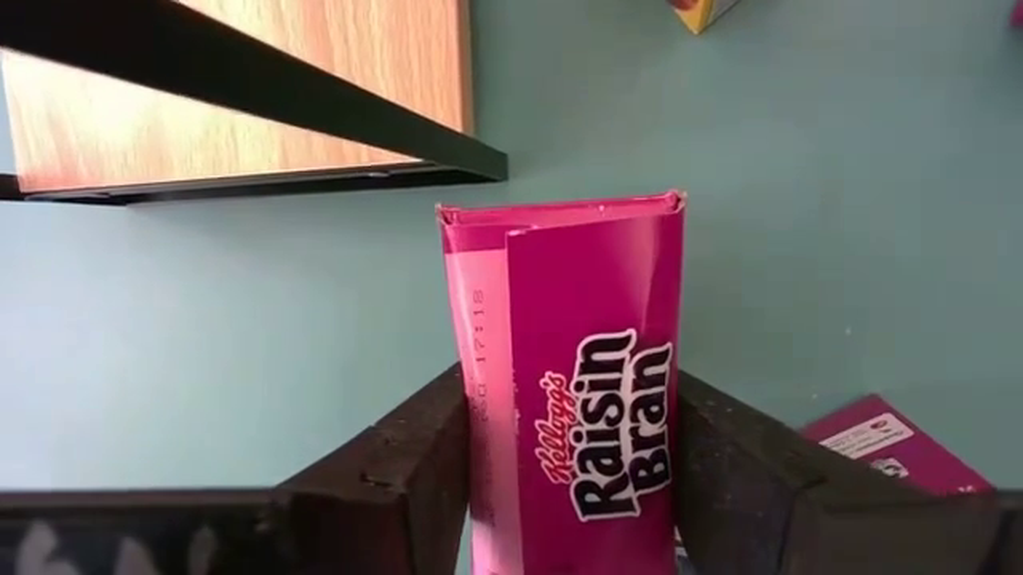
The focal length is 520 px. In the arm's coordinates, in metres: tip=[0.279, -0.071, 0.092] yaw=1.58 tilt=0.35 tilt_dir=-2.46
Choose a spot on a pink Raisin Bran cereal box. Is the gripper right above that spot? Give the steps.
Pink Raisin Bran cereal box: at (563, 269)
Spot straight below the gripper: (564, 383)
Gap right in the image ≈ 0.004 m
Gap up in the image ≈ 0.026 m
Image right, in the arm's axes = (cos(yaw), sin(yaw)) = (cos(1.58), sin(1.58)) = (-0.009, 1.000)
Image up, in the arm's axes = (-sin(yaw), cos(yaw)) = (-1.000, -0.009)
Move = gap right · image right + gap up · image up = 0.004 · (-0.009, 1.000) + 0.026 · (-1.000, -0.009) = (-0.026, 0.004) m
New position = tip + move = (0.279, -0.071) + (-0.026, 0.004) = (0.253, -0.067) m
Distance to move = √((-0.026)² + 0.004²) = 0.026 m
Lined up (within 0.02 m)? 0.026 ≥ 0.02, so no
